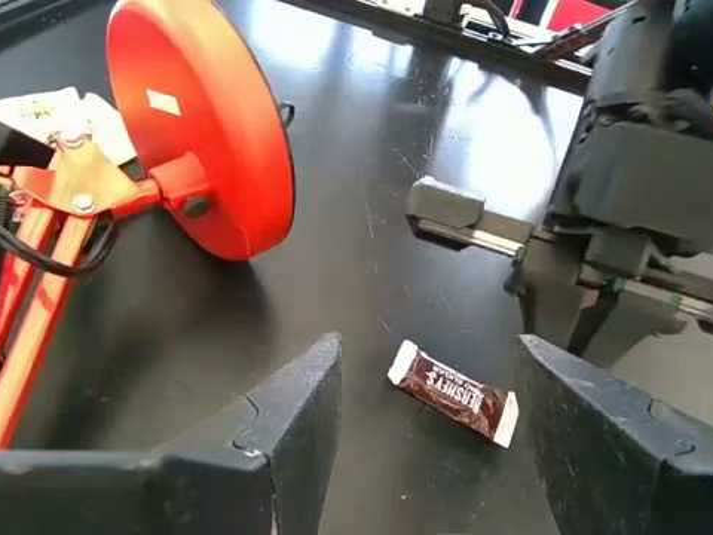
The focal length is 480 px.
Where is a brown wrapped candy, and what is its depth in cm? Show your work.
Location: (452, 390)
Endpoints: (392, 362), (516, 424)
Apparent size = sqrt((516 - 392)^2 + (424 - 362)^2) = 139 px
Real size: about 7.8 cm
Distance = focal length * real size / apparent size = 480 * 7.8 / 139 = 26.9 cm
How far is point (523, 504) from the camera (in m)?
0.246
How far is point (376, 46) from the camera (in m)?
0.567
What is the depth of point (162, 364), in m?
0.258
